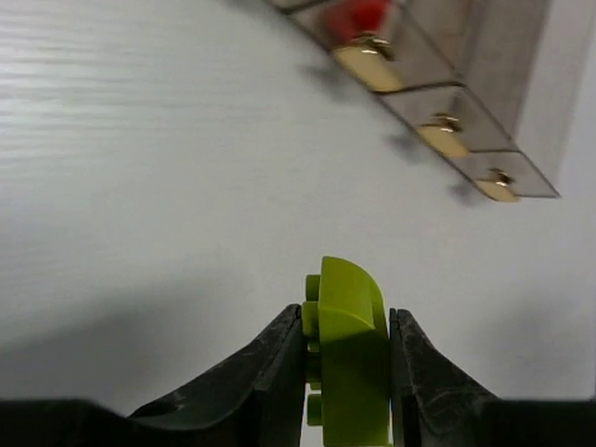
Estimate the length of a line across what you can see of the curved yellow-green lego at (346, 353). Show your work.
Actual size ≈ 5.5 cm
Edges: (341, 260), (351, 446)
Size in the image = √((351 − 341)² + (446 − 260)²) = 186 px
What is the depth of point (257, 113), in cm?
26.2
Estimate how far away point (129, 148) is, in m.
0.22
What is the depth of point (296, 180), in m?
0.28
